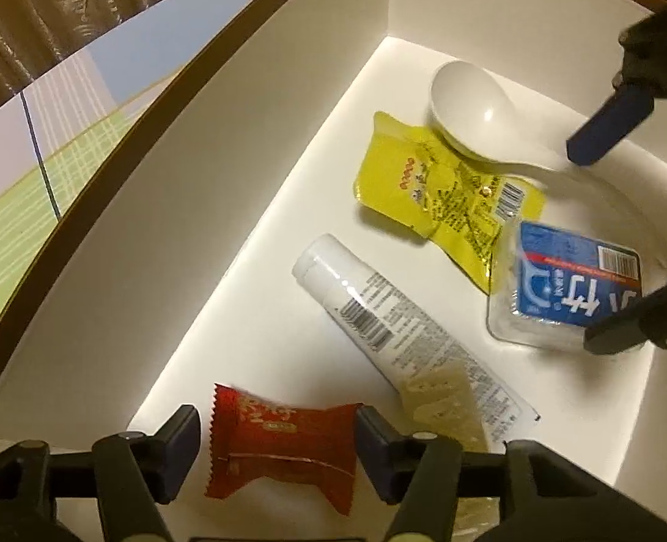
Distance (the yellow packet near x=446, y=197, the blue floss box near x=571, y=289) (inches):
3
farther target (the white tube near x=398, y=330, the white spoon near x=471, y=110):
white spoon
distance between the spot at x=301, y=174 and the white tube near x=398, y=330 (inches):
4
